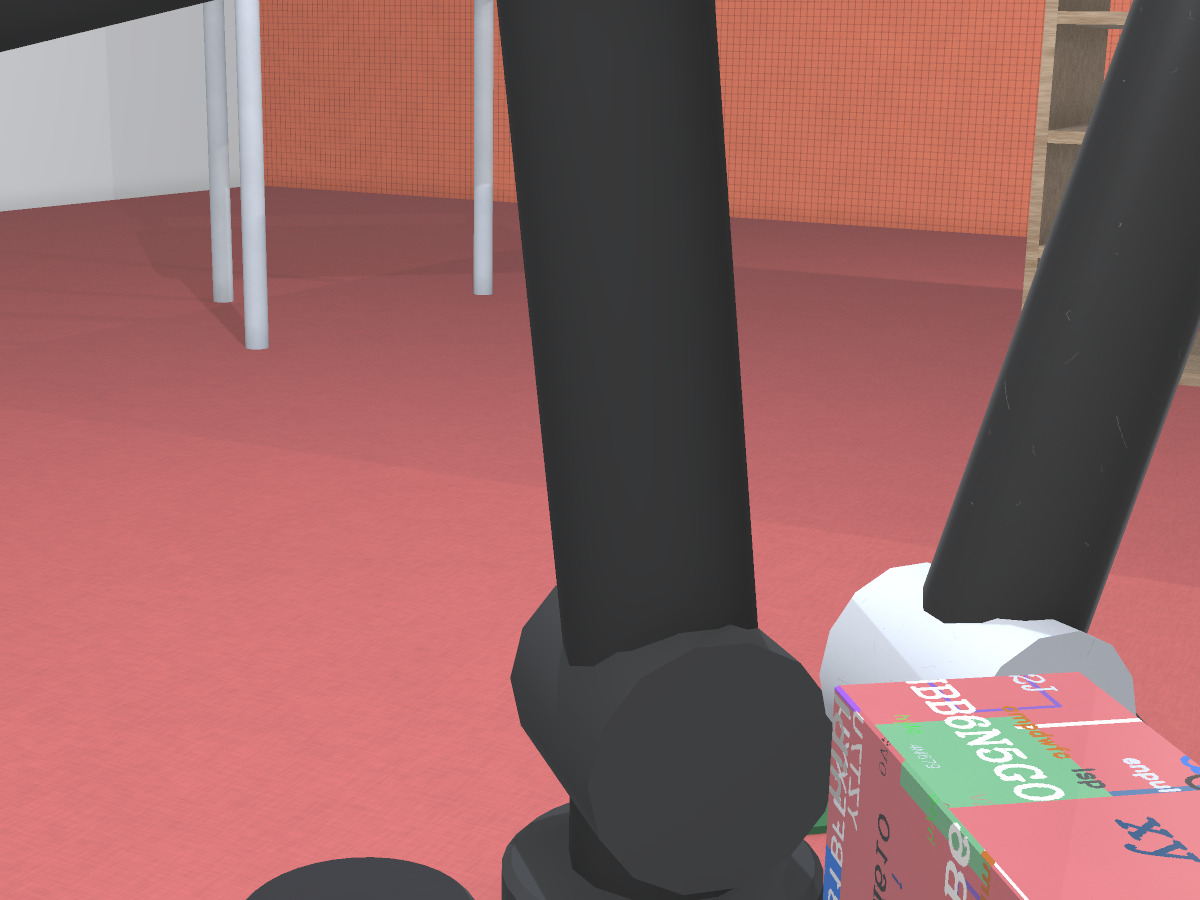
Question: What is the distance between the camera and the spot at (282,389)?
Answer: Around 70.1 inches.

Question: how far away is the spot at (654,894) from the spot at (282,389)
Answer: 47.3 inches

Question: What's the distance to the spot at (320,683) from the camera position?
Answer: Its depth is about 38.2 inches.

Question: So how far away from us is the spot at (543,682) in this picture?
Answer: Looks like 26.7 inches.

